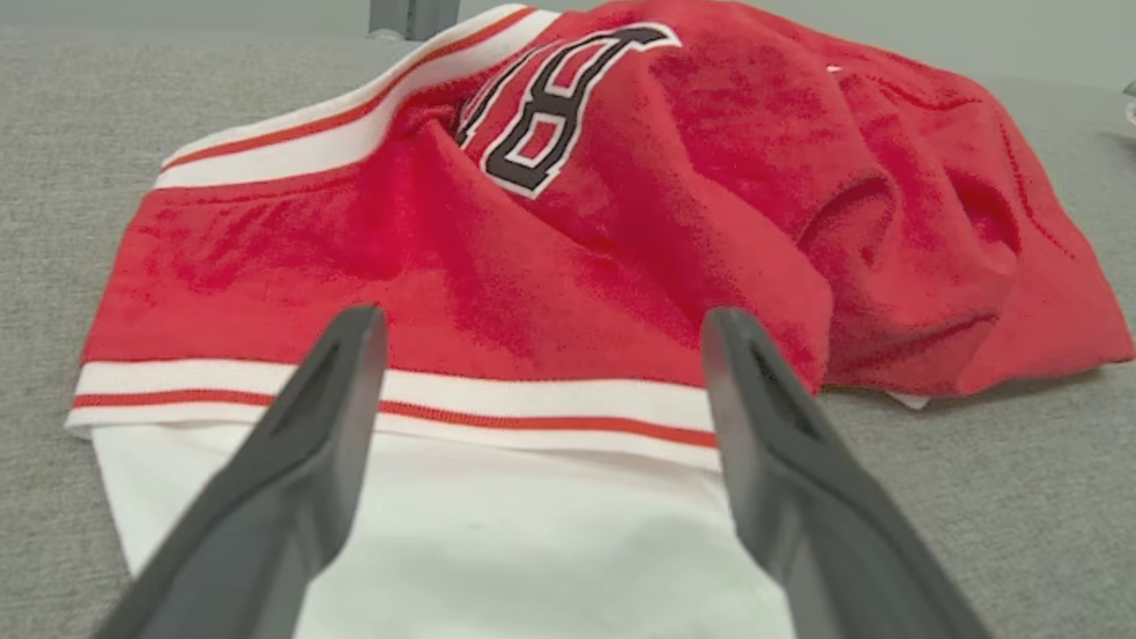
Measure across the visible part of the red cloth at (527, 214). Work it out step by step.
Physical span: about 29.8 cm
Endpoints: (144, 202), (1078, 232)
Span in pixels = sqrt((1078 - 144)^2 + (232 - 202)^2) = 934 px
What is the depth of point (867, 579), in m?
0.068
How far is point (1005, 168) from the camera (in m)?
0.248
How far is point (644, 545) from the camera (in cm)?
16.1
